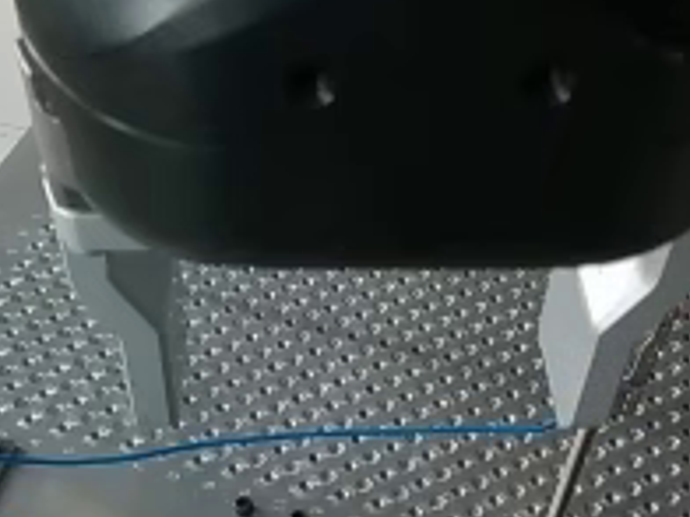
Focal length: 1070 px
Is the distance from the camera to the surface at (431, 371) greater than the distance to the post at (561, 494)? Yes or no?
yes
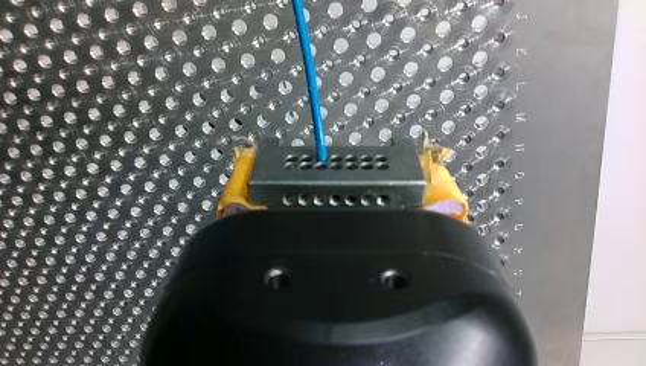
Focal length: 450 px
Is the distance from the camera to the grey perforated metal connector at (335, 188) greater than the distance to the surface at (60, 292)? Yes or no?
no
